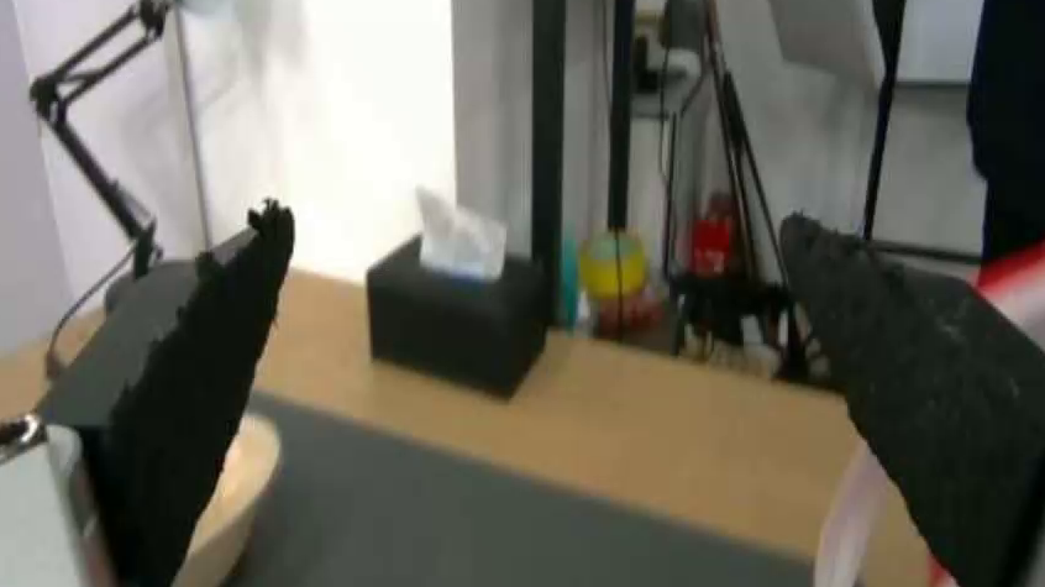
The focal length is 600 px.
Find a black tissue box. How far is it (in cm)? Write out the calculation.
Position in the image: (473, 333)
Endpoints: (368, 299), (545, 334)
Size in pixels = sqrt((545 - 368)^2 + (334 - 299)^2) = 180 px
Physical size ≈ 22.7 cm
Depth = focal length * physical size / size in pixels = 600 * 22.7 / 180 = 75.7 cm
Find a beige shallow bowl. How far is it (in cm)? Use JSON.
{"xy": [255, 454], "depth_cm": 53.8}
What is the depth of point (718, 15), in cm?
270.9
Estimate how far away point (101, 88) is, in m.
1.08
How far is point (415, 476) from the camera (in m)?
0.60
